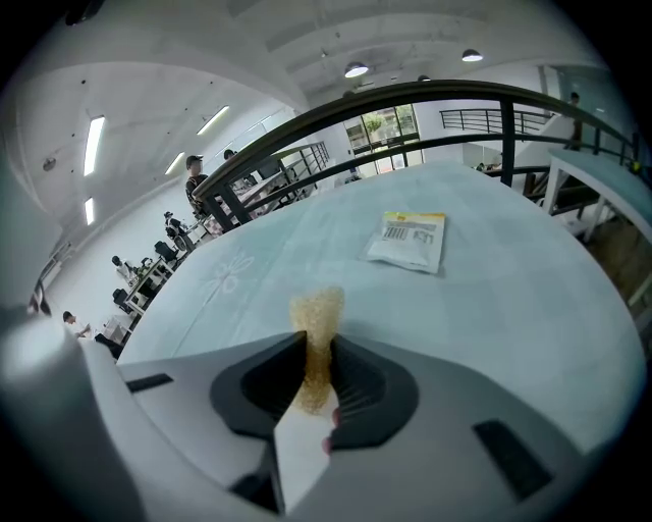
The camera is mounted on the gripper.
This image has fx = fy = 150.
**Question:** Is it the case that the point at (372, 360) is closer to the camera than the point at (275, 239)?
**Answer:** Yes.

**Question:** In terms of distance from the camera, does the point at (322, 283) exceed the point at (398, 185)?
**Answer:** No.

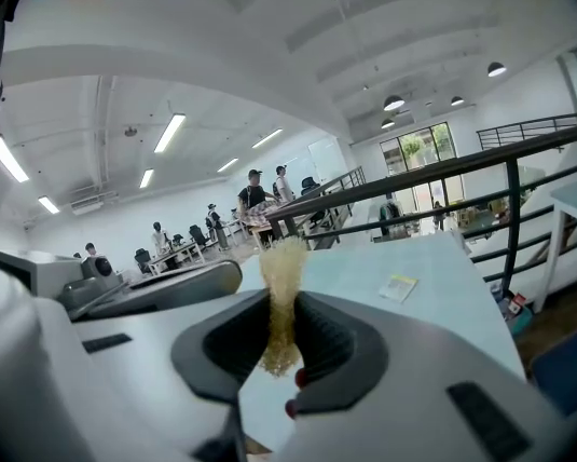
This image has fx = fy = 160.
**Question:** Is it the case that the point at (382, 133) is closer to the camera than the point at (164, 244)?
**Answer:** No.

**Question:** In terms of distance from the camera, does the point at (178, 102) exceed the point at (155, 94)?
**Answer:** Yes.

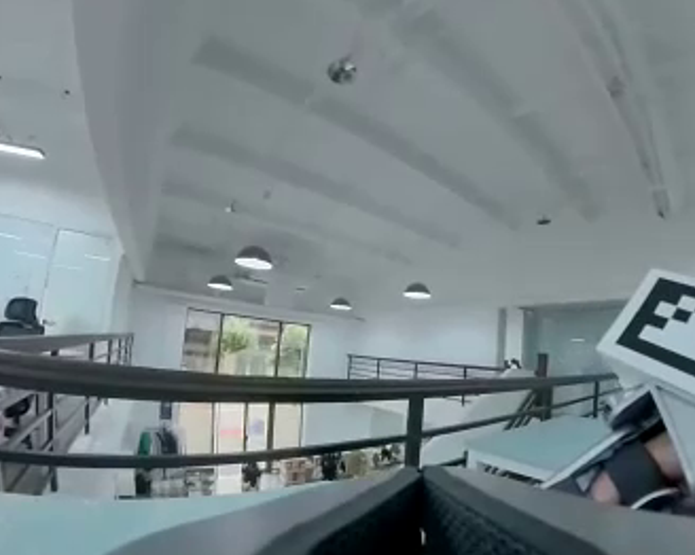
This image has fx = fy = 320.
**Question:** Is it the case that the point at (179, 320) is closer to the camera than the point at (272, 51)?
**Answer:** No.

**Question:** In terms of distance from the camera, does the point at (291, 104) exceed the point at (261, 56)?
**Answer:** Yes.

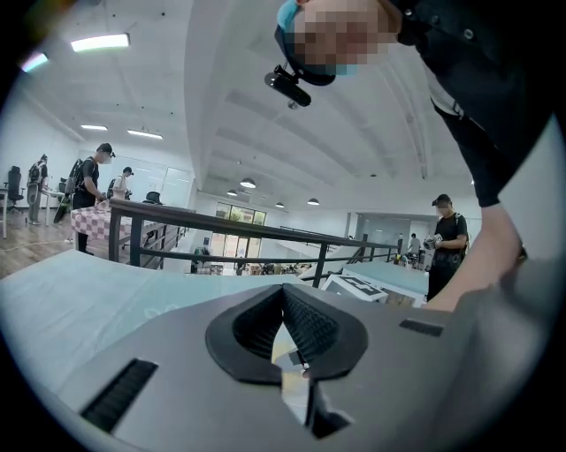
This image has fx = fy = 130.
**Question:** Is it the case that the point at (277, 150) is closer to the camera than the point at (178, 213)?
**Answer:** No.

**Question:** In terms of distance from the camera, does the point at (309, 146) exceed the point at (308, 246)?
**Answer:** No.

